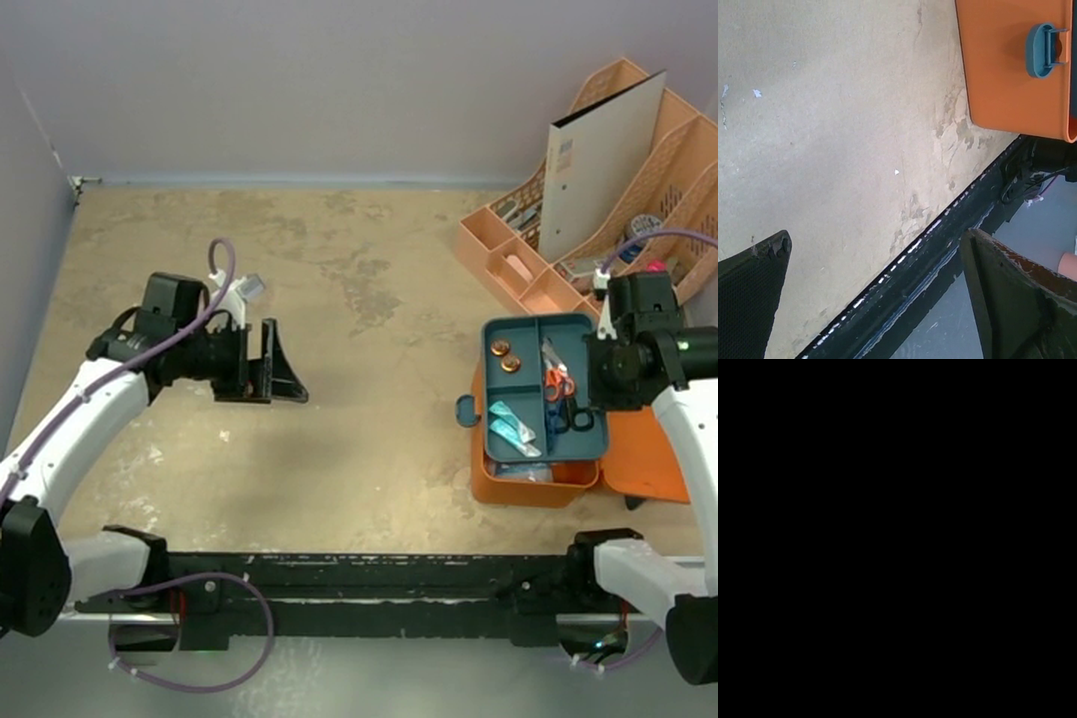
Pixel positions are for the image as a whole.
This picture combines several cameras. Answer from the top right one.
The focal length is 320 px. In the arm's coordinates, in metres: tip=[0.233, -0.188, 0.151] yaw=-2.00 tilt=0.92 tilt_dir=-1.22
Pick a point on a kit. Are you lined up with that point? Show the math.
Kit: pixel (1010, 67)
Spot straight below the gripper: (762, 182)
Error right in the image ≈ 0.249 m
Error up in the image ≈ 0.100 m
Image right, in the arm's axes = (cos(yaw), sin(yaw)) = (cos(-2.00), sin(-2.00)) = (-0.416, -0.909)
Image up, in the arm's axes = (-sin(yaw), cos(yaw)) = (0.909, -0.416)
Move = error right · image right + error up · image up = 0.249 · (-0.416, -0.909) + 0.100 · (0.909, -0.416) = (-0.013, -0.268) m
New position = tip + move = (0.233, -0.188) + (-0.013, -0.268) = (0.220, -0.456) m
Length of the move = √((-0.013)² + (-0.268)²) = 0.268 m
Lined up (within 0.02 m)? 0.268 ≥ 0.02, so no
